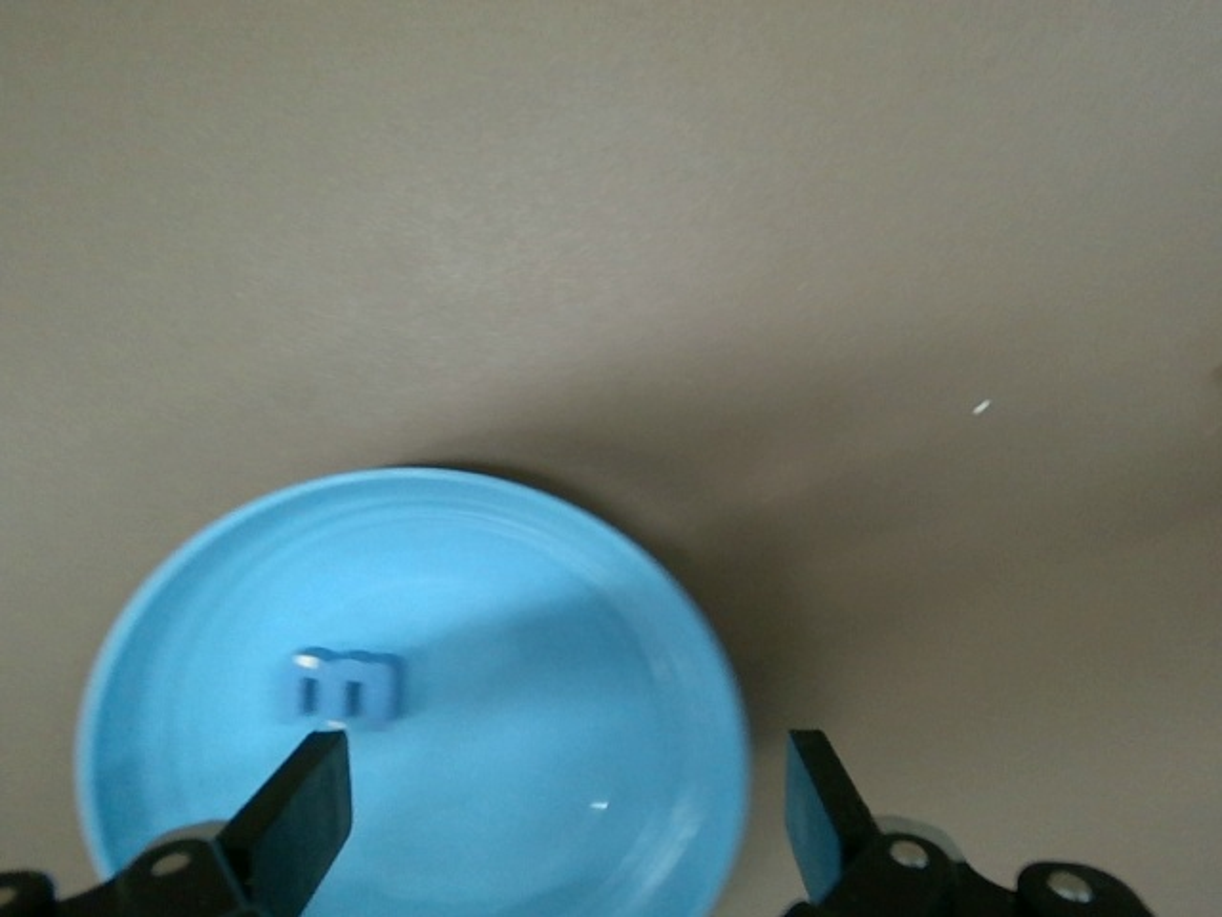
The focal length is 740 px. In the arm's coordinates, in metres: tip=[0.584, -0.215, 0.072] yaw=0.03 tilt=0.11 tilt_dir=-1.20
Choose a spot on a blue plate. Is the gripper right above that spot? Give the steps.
Blue plate: at (531, 696)
Going straight down, the gripper lands at: (575, 622)
Offset right in the picture ~ -0.015 m
Offset up in the picture ~ -0.025 m
Picture right, in the arm's axes = (cos(yaw), sin(yaw)) = (cos(0.03), sin(0.03)) = (1.000, 0.030)
Picture up, in the arm's axes = (-sin(yaw), cos(yaw)) = (-0.030, 1.000)
Move = offset right * picture right + offset up * picture up = -0.015 * (1.000, 0.030) + (-0.025) * (-0.030, 1.000) = (-0.014, -0.025) m
New position = tip + move = (0.584, -0.215) + (-0.014, -0.025) = (0.570, -0.240) m
Distance to move = sqrt((-0.014)**2 + (-0.025)**2) = 0.029 m
Lined up (within 0.02 m)? 0.029 >= 0.02, so no
